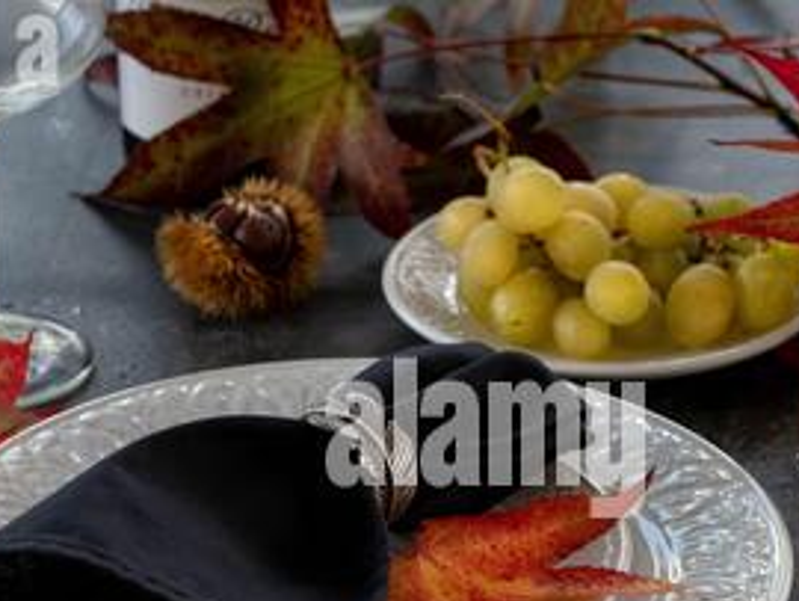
- Check which of the spiky chestnut husk and the silver napkin ring is farther from the camera.
- The spiky chestnut husk.
- What's the z-distance of the white bowl of grapes from the camera? A rough figure will do.
- About 140 centimeters.
- what is distance of the point at (347, 99) to the camera
A rough figure will do.
- About 153 centimeters.
- how about the point at (152, 578), is it farther than 69 centimeters from the camera
- Yep.
- How far is the point at (753, 327) from where the picture was taken? A rough figure will do.
- About 143 centimeters.
